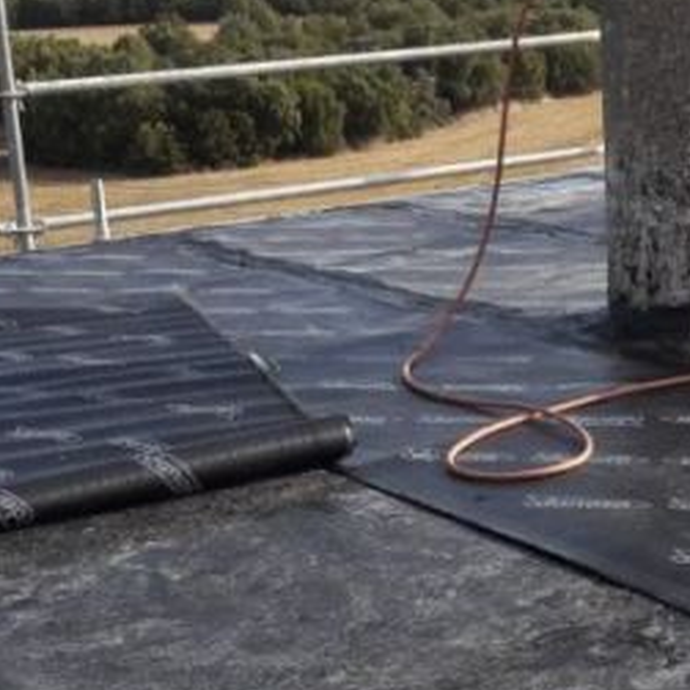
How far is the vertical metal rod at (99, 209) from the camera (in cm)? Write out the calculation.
Endpoints: (97, 178), (104, 240)
Physical size ≈ 28.6 cm
Size in pixels = √((104 - 97)² + (240 - 178)²) = 62 px
Focal length ≈ 1750 px
Distance from the camera = focal length × physical size / size in pixels = 1750 × 28.6 / 62 = 807.3 cm
